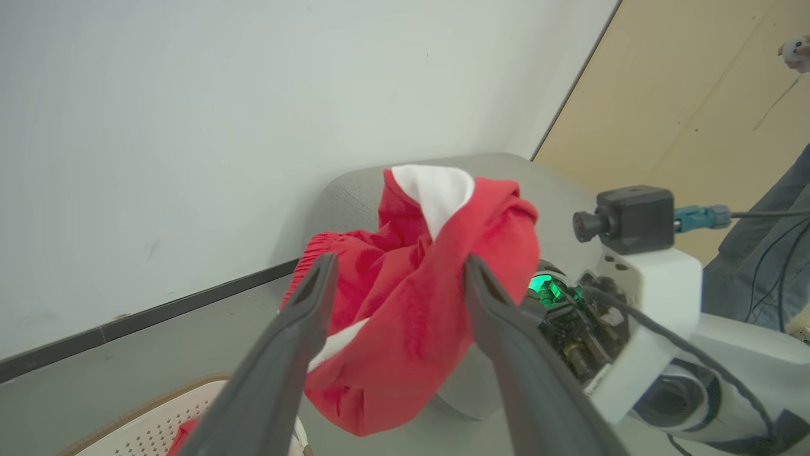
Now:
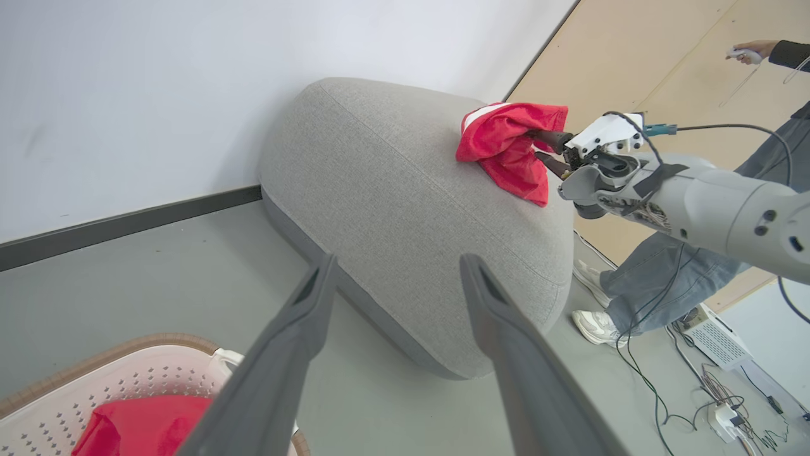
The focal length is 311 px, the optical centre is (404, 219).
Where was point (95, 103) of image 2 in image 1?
[187, 220]
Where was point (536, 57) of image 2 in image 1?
[565, 98]
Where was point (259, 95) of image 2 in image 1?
[296, 192]
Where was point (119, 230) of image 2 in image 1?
[206, 300]
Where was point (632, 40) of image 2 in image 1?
[661, 65]
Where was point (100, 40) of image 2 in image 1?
[187, 184]
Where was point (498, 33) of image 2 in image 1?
[508, 93]
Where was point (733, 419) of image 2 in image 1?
out of view
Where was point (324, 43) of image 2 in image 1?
[339, 147]
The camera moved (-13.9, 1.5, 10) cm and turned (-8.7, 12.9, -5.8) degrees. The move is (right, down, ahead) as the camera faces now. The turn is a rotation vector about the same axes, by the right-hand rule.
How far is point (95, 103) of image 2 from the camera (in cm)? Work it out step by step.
Match in image 1: (187, 220)
Lens distortion: too large to triangulate
Depth by eye ~ 33.6 cm
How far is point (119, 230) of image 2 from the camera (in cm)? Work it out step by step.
Match in image 1: (206, 300)
Lens distortion: too large to triangulate
Depth by eye ~ 47.6 cm
